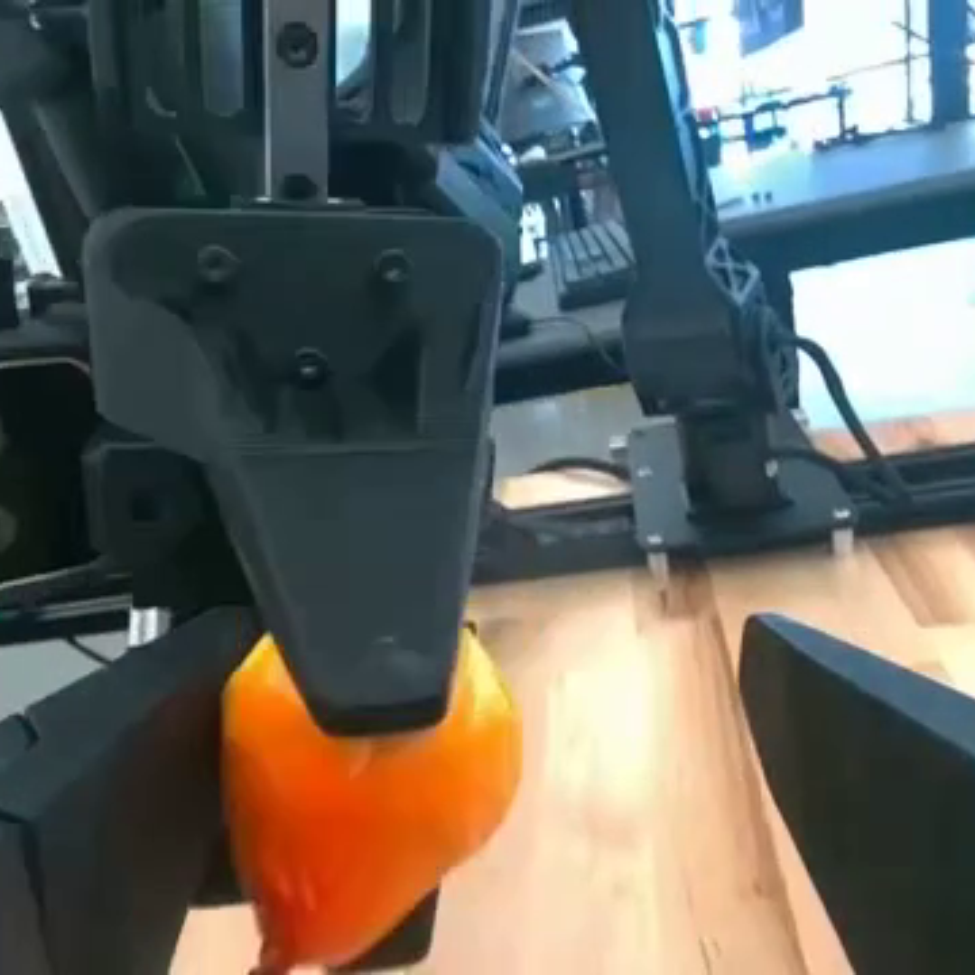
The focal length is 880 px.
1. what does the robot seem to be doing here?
it seems to be picking up or handling a shiny orange object with its gripper.
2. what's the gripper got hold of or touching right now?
a shiny orange and yellow object
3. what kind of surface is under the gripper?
a light wood-grain surface
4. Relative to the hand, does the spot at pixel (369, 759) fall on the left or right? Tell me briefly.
The spot at pixel (369, 759)? left.
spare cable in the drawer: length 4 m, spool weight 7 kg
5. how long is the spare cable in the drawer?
the spare cable is 4 m long.
